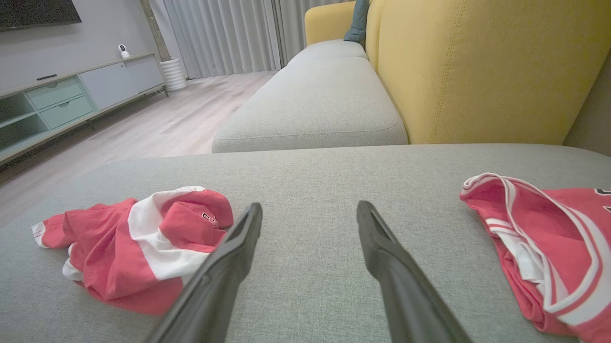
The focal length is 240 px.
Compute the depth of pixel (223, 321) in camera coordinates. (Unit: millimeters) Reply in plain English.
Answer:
Pixel (223, 321) has a depth from the camera of 68 millimetres.
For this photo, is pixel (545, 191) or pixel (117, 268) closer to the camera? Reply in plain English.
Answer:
In the depth comparison of pixel (545, 191) and pixel (117, 268), the closer one is pixel (117, 268).
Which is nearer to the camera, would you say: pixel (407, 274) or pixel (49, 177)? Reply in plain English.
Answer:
Of pixel (407, 274) and pixel (49, 177), the lower depth value goes to pixel (407, 274).
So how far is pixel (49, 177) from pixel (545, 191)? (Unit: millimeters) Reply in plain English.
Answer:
The segment joining pixel (49, 177) and pixel (545, 191) has a length of 2243 millimetres.
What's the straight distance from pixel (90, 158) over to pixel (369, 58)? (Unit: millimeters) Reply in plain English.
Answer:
Pixel (90, 158) and pixel (369, 58) sit about 2063 millimetres from each other.
